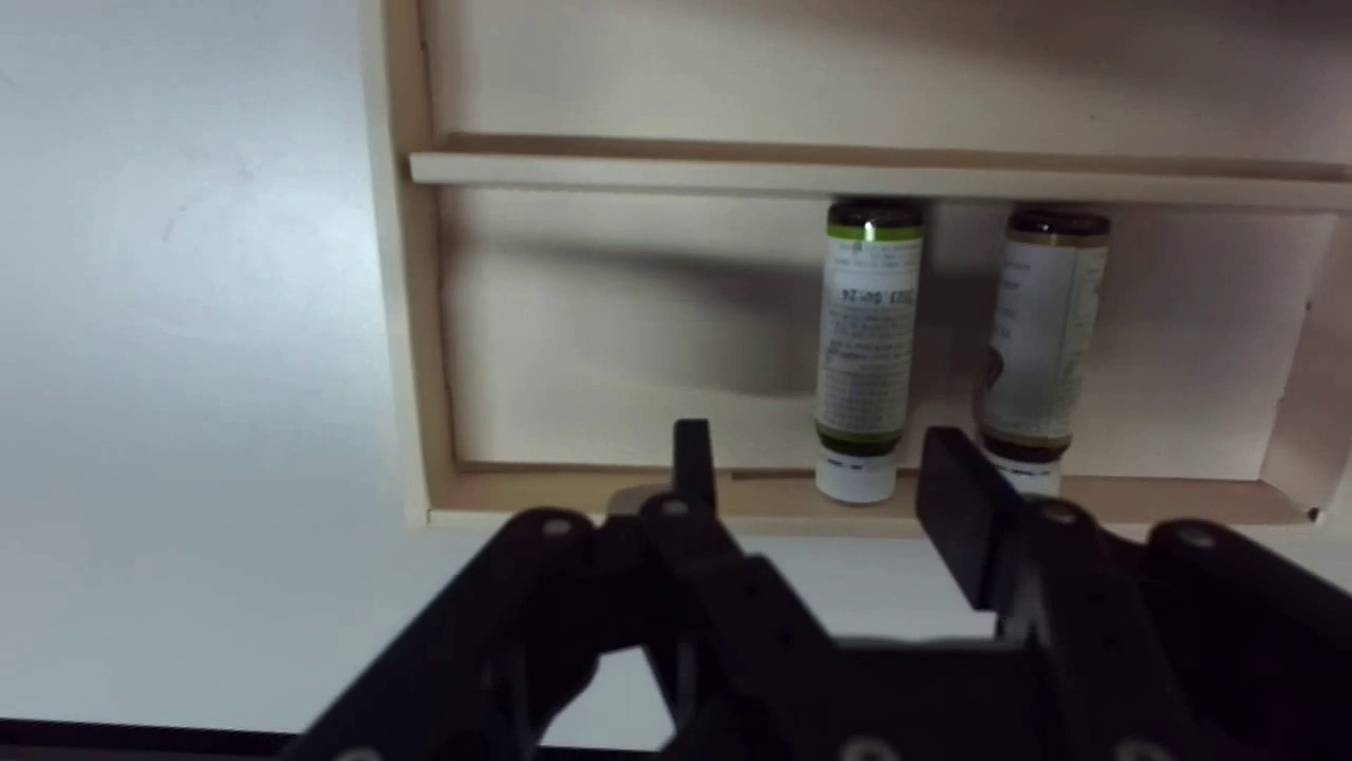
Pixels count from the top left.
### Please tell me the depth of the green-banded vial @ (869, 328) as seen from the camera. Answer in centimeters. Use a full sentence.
Along the camera's viewing axis, the green-banded vial @ (869, 328) is 19.5cm out.

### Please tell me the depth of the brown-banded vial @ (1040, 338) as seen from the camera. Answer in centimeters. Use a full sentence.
Along the camera's viewing axis, the brown-banded vial @ (1040, 338) is 19.8cm out.

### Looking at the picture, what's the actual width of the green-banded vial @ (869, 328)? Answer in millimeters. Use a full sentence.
A gripper closing on the green-banded vial @ (869, 328) needs an opening of about 24mm.

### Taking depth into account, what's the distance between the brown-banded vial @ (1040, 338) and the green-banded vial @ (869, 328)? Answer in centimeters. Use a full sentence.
Between the brown-banded vial @ (1040, 338) and the green-banded vial @ (869, 328), the distance is 4.4cm.

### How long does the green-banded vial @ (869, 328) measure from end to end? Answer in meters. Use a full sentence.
In the real world, the longest dimension of the green-banded vial @ (869, 328) is about 0.082m.

